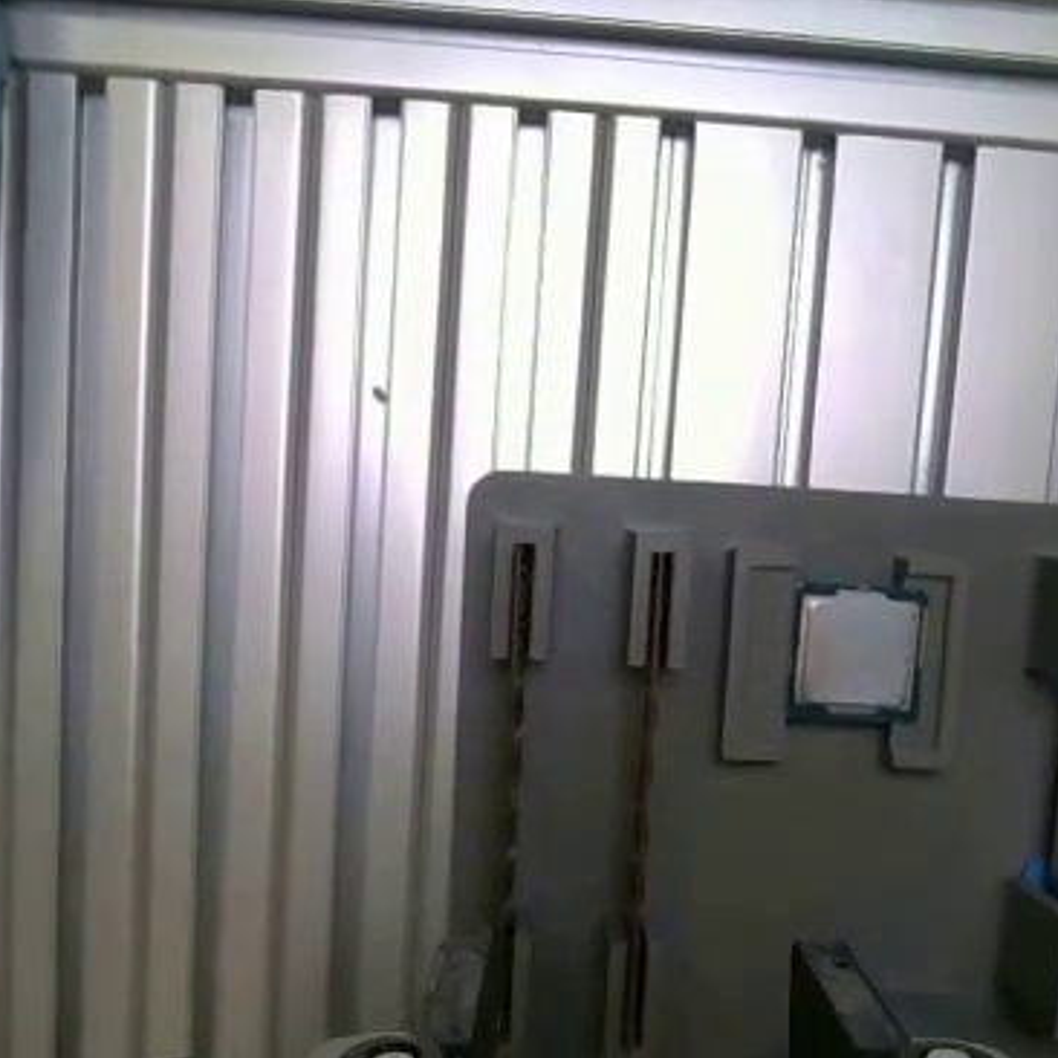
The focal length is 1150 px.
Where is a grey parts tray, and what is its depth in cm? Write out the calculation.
Pixel: (637, 753)
Endpoints: (457, 816), (1043, 848)
Span in the image = sqrt((1043 - 457)**2 + (848 - 816)**2) = 587 px
Physical span ~ 16.9 cm
Depth = focal length * physical span / span in the image = 1150 * 16.9 / 587 = 33.1 cm
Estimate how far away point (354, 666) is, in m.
0.324
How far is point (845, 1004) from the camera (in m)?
0.129
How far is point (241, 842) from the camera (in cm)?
32.9
